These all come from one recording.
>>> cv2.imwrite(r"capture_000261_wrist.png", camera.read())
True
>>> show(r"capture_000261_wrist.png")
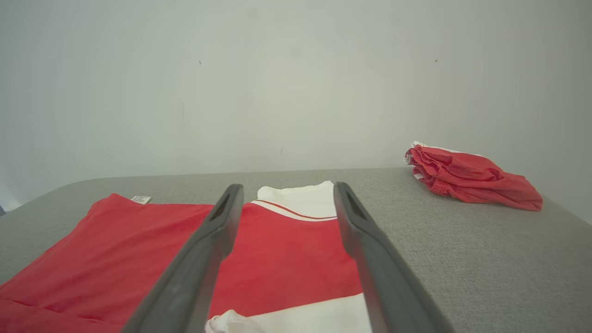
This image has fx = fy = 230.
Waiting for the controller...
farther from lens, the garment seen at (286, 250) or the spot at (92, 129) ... spot at (92, 129)
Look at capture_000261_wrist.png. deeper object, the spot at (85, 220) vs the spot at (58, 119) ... spot at (58, 119)
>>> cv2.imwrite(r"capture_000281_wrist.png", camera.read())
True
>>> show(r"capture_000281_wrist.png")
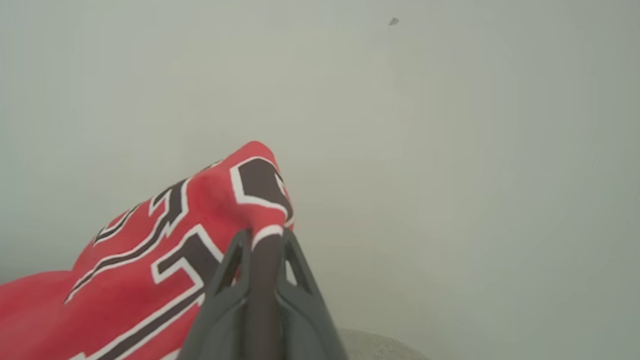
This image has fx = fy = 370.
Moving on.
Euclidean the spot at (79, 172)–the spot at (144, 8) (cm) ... 14.7
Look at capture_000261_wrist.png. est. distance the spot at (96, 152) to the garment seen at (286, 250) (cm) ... 81.5
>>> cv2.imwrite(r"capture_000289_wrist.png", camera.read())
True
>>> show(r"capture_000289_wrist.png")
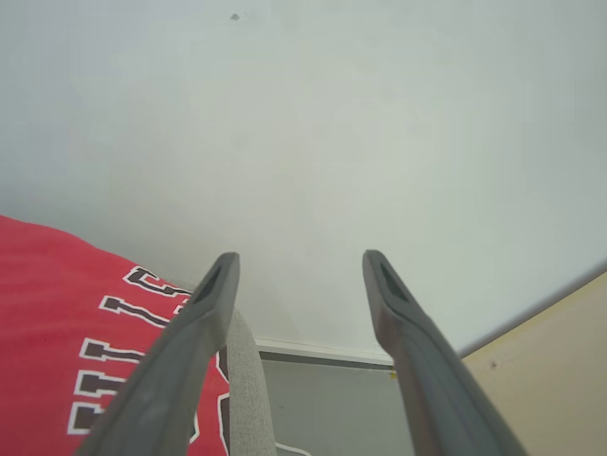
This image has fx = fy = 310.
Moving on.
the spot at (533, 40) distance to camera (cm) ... 31.7
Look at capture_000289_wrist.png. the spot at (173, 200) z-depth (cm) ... 35.7
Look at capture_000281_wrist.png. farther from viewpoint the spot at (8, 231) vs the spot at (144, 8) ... spot at (8, 231)
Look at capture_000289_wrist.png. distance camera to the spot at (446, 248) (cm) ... 47.7
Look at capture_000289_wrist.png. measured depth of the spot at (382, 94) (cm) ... 32.5
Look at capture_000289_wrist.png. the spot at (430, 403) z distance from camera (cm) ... 5.8
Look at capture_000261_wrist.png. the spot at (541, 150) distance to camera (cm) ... 56.8
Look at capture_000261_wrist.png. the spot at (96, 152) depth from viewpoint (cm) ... 73.0
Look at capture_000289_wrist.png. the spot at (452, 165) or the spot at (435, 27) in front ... spot at (435, 27)
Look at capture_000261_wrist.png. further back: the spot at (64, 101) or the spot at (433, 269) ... spot at (64, 101)
